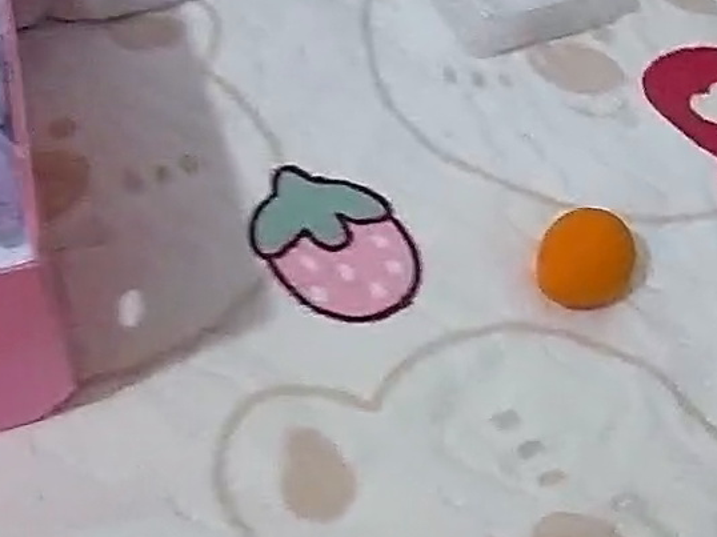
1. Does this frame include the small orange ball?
yes
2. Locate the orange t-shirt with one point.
no orange t-shirt in view
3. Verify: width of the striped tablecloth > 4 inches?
striped tablecloth not found
